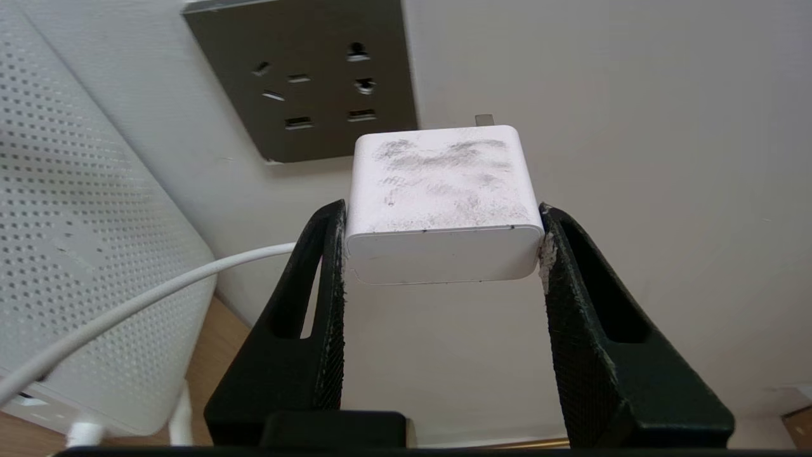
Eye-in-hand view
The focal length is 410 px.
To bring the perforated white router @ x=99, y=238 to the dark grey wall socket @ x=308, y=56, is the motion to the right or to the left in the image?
Right.
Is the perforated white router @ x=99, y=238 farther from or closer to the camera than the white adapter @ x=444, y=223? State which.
Farther.
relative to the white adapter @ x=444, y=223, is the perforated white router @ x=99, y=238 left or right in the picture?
Left.
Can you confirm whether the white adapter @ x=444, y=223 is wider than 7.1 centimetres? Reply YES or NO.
NO.
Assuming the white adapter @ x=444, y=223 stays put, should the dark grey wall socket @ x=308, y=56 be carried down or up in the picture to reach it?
Down.
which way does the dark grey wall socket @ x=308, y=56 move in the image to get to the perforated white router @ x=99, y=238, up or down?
Down.
